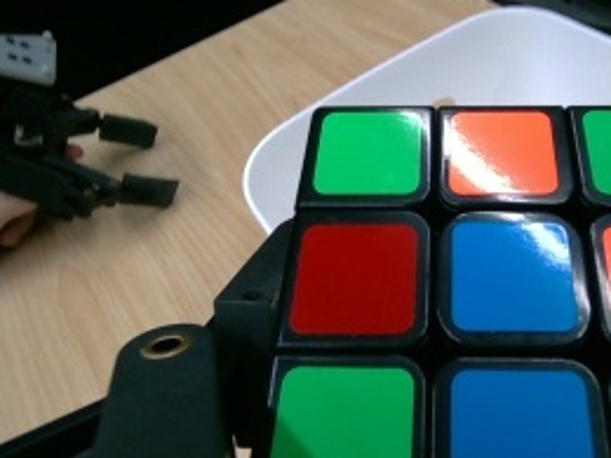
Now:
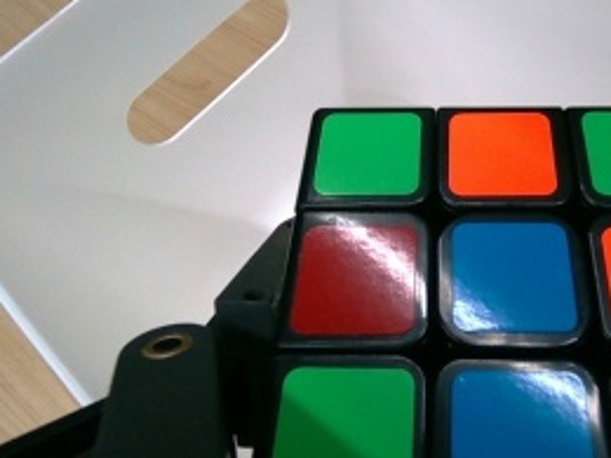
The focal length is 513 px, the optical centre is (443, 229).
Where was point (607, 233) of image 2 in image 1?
moved
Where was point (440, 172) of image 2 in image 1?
moved
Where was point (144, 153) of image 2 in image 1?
hidden
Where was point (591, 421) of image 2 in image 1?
moved
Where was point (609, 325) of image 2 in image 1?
moved
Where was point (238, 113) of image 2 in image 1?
hidden
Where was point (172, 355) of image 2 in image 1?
on the gripper
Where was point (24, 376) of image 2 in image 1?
hidden
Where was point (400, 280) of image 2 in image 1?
moved
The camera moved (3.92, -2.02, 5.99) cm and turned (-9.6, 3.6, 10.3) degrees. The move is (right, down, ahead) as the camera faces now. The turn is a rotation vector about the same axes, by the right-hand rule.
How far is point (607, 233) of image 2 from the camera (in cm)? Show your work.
Match in image 1: it moved, so can't triangulate
Estimated depth ≈ 7.5 cm
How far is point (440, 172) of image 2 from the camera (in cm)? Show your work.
Match in image 1: it moved, so can't triangulate
Estimated depth ≈ 8.2 cm
